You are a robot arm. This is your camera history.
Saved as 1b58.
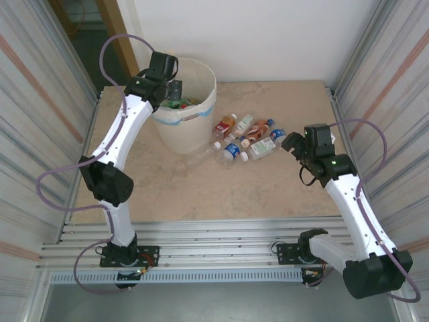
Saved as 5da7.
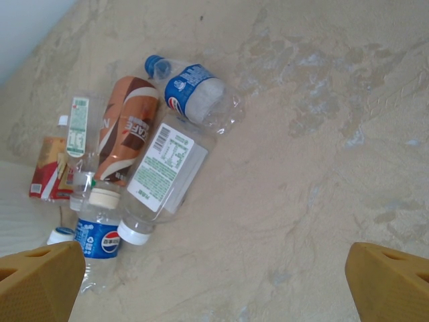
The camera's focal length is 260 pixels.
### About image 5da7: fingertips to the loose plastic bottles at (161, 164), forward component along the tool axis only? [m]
0.20

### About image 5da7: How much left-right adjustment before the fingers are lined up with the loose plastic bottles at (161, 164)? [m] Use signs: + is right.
-0.06

